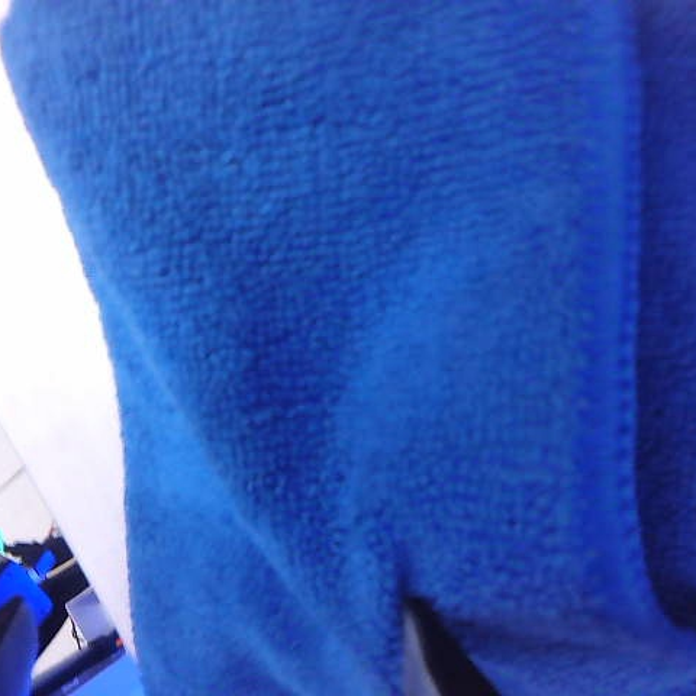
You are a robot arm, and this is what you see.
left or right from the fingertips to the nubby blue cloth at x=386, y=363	right
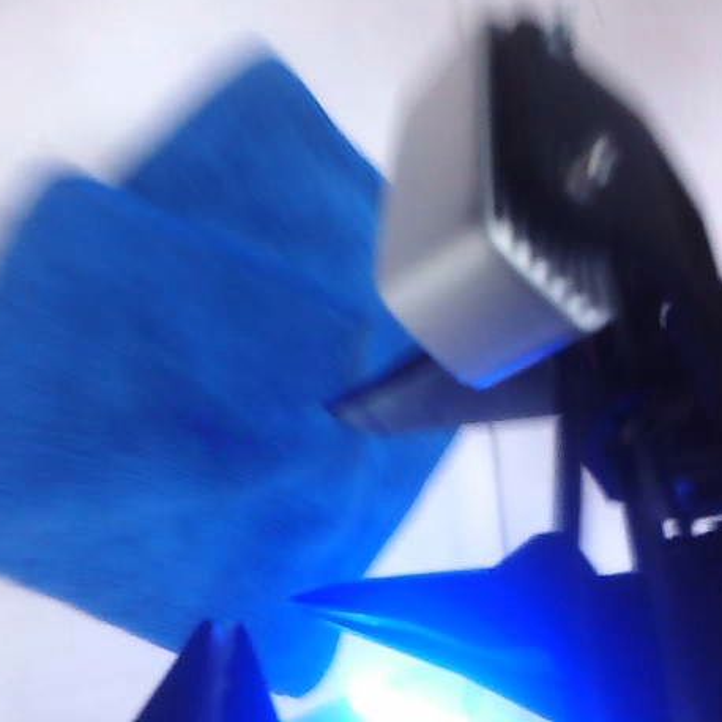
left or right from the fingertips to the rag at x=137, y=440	left
